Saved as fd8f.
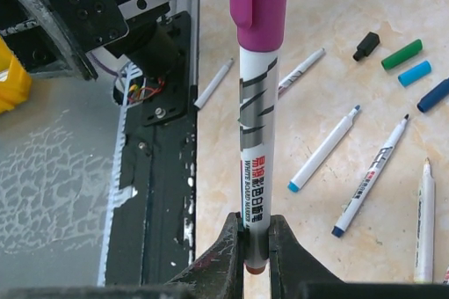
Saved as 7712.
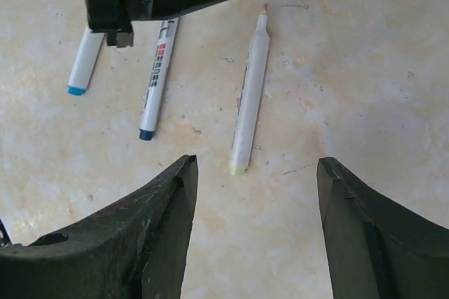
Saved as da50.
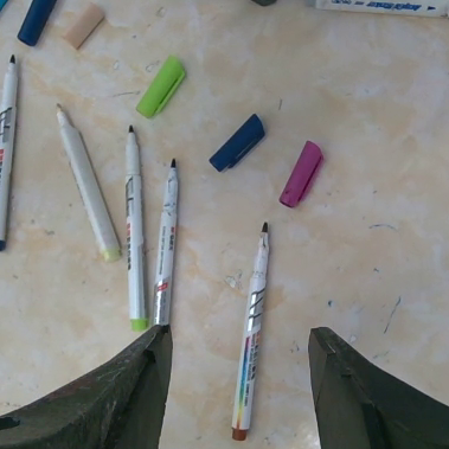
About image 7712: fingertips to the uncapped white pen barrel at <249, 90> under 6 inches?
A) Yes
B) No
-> A
